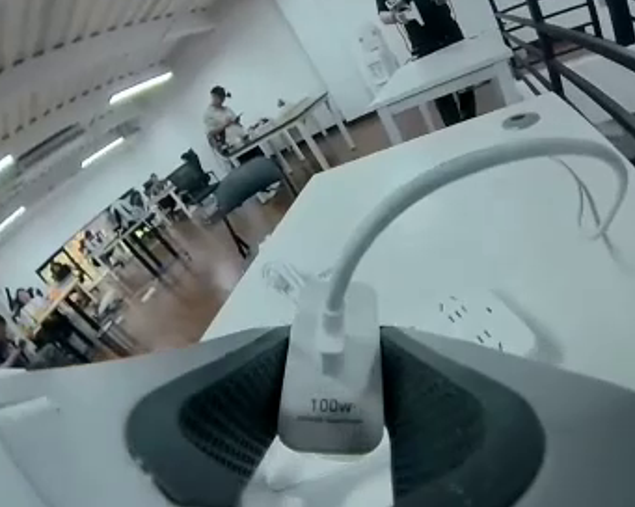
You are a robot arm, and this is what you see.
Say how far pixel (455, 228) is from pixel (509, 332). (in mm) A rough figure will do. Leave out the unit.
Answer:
168
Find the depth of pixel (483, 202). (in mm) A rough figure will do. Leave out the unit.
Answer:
313
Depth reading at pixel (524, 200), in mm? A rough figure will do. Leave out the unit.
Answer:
272
